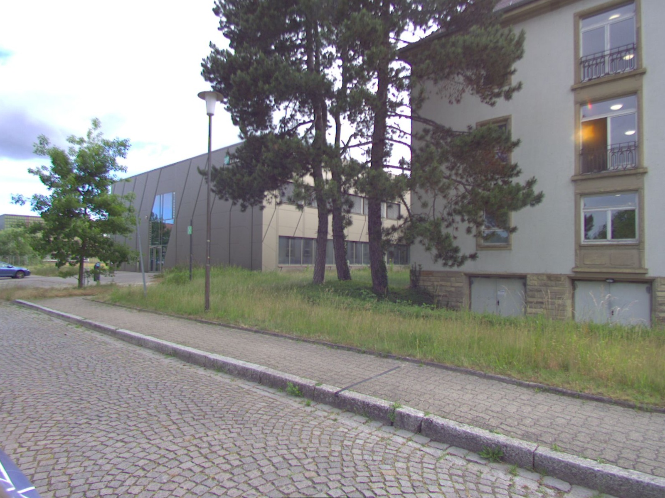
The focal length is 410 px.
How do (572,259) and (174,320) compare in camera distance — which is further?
(572,259)

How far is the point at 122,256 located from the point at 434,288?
48.0ft

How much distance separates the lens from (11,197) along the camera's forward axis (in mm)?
16713

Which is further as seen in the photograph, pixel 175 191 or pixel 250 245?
pixel 175 191

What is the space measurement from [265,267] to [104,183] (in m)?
12.5

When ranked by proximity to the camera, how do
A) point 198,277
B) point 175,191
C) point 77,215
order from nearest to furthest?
point 77,215 → point 198,277 → point 175,191

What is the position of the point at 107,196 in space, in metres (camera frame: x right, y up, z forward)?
(-10.07, 2.27, 18.22)

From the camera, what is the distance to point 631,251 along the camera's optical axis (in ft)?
49.8

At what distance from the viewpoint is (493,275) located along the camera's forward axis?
1838cm

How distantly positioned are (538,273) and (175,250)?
2987 cm

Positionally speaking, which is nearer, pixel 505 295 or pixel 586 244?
pixel 586 244

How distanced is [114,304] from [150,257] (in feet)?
96.1

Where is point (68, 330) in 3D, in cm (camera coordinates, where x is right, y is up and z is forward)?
(-610, -185, 943)

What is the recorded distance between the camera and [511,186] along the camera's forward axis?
14983 millimetres

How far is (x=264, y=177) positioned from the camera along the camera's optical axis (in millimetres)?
13170

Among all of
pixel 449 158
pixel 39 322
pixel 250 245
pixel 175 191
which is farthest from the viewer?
pixel 175 191

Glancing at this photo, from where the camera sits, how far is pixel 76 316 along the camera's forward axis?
10.9 metres

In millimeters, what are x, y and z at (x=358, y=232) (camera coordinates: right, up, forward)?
(2332, 1424, 37249)

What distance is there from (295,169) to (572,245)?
11.4 meters

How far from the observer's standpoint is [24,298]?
49.4ft

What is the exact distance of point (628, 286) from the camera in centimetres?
1551

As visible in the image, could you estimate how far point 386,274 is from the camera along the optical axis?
1816 cm

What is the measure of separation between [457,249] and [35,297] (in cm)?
1533
